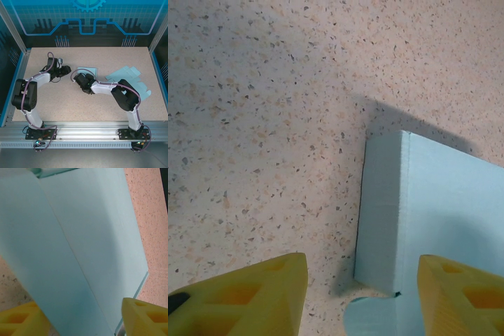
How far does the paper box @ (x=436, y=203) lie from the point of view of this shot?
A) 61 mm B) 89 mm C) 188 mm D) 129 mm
C
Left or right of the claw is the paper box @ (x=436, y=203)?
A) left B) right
B
